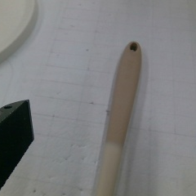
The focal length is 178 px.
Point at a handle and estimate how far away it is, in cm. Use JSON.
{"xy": [124, 94], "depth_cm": 16.9}
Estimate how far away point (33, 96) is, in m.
0.186
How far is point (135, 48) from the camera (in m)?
0.198
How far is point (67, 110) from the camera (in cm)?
17.9
